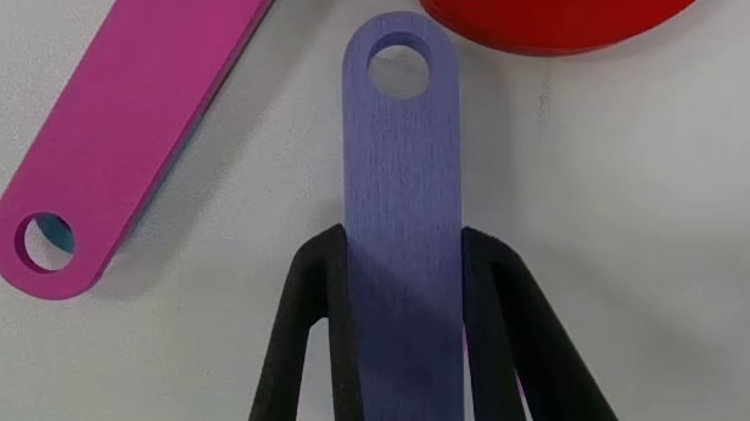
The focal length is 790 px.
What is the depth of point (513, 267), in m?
0.113
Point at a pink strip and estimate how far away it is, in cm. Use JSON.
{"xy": [171, 57], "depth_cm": 12.3}
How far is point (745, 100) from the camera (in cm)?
13.8
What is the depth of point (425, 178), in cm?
11.7
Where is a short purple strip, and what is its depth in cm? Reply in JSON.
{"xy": [403, 214], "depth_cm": 11.8}
